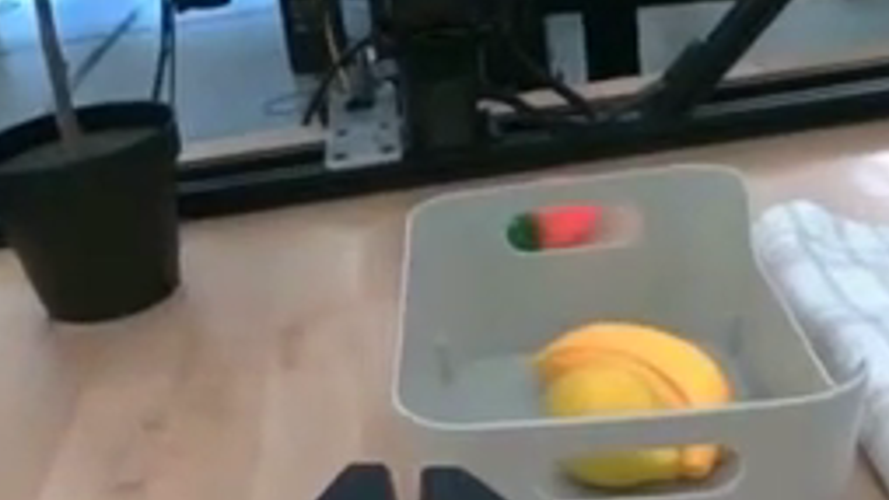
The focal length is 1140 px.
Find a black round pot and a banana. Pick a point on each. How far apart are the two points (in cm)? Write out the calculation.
Black round pot: at (78, 197), depth ≈ 59.9 cm
Banana: at (677, 368), depth ≈ 42.0 cm
Difference across the image ≈ 27.1 cm
Depth difference = 59.9 - 42.0 = 17.9 cm
Total distance = √(difference across the image² + depth difference²) = √(27.1² + 17.9²) = 32.5 cm
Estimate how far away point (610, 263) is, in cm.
48.2
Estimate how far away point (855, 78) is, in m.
0.746
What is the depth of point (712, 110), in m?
0.725
